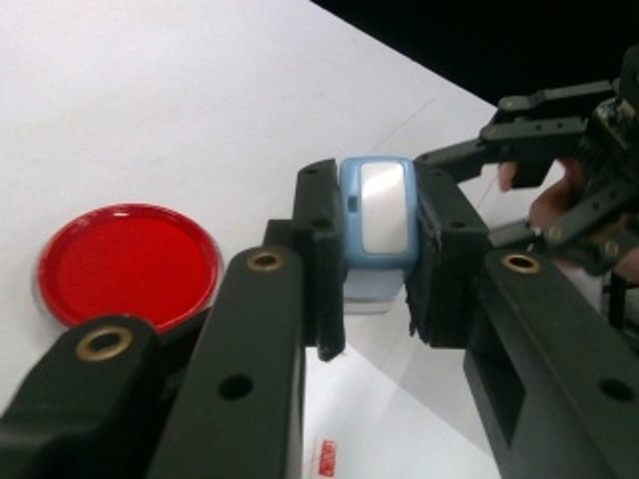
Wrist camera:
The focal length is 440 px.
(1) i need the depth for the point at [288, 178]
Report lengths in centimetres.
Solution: Roughly 29.2 centimetres
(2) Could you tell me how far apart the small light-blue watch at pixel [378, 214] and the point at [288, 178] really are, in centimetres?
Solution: Roughly 20.0 centimetres
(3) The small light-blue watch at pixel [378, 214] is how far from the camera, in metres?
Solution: Roughly 0.099 metres
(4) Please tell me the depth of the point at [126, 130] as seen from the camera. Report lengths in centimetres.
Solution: Roughly 28.0 centimetres
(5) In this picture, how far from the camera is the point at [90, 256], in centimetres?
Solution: Roughly 20.0 centimetres
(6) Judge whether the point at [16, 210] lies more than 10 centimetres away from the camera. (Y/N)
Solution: Y
